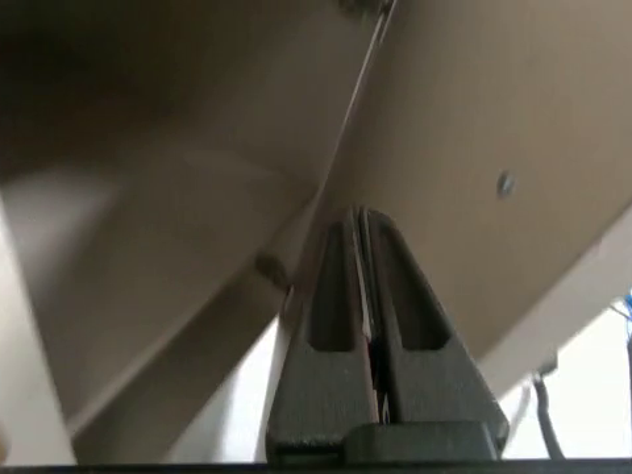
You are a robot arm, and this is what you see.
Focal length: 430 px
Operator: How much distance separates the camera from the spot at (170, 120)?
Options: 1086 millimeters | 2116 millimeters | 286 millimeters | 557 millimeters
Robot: 557 millimeters
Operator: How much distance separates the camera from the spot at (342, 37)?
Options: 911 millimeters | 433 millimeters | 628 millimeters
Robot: 433 millimeters
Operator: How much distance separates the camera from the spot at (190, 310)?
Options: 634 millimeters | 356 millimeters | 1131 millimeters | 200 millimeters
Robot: 356 millimeters
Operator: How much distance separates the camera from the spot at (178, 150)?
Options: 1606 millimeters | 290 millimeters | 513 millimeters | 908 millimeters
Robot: 513 millimeters
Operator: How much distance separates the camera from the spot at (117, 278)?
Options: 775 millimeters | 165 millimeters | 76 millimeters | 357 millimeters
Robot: 357 millimeters
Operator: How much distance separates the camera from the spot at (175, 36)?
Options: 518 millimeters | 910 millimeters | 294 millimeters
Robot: 518 millimeters
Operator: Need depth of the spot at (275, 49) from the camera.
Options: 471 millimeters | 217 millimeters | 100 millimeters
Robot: 471 millimeters
